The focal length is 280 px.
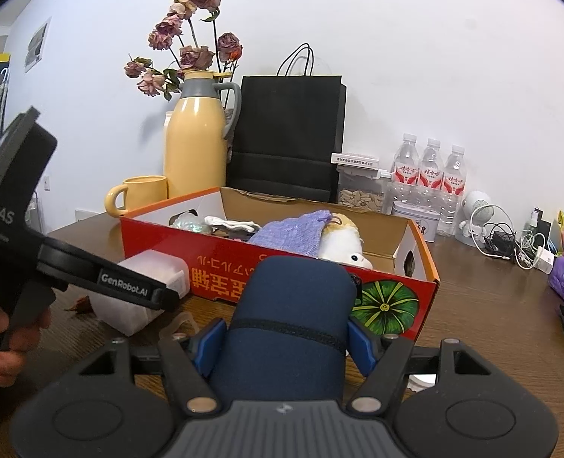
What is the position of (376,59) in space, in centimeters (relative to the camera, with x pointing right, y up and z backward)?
(23.7, 44.0, -59.1)

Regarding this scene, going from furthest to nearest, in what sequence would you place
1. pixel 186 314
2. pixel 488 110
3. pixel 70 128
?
1. pixel 70 128
2. pixel 488 110
3. pixel 186 314

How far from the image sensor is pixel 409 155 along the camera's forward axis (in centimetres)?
60.8

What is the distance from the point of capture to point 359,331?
11.3cm

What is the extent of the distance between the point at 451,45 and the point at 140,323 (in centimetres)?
84.3

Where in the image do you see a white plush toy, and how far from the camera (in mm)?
(345, 245), 289 mm

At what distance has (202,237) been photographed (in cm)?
24.4

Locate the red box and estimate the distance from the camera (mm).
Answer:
(217, 256), 245 mm

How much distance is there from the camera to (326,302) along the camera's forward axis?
132 mm

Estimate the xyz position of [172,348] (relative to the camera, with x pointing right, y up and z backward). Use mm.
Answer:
(-37, -39, -82)

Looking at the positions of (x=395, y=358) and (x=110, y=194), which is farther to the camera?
(x=110, y=194)

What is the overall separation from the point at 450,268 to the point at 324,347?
1.311 ft

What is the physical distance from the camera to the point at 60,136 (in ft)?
3.52

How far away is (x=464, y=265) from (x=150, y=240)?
499 mm

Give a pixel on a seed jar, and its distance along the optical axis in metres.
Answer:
(360, 188), 0.579 metres

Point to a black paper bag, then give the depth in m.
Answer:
[289, 132], 0.613 m

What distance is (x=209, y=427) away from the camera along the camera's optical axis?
1.73 inches

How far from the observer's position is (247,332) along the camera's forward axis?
0.389 feet

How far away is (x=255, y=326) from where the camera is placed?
12.1 centimetres

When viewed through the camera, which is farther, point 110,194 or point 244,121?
point 244,121

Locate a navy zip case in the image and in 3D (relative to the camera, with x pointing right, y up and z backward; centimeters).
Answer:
(292, 324), at (0.5, -4.2, -11.9)

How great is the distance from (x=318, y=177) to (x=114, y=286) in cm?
52.4
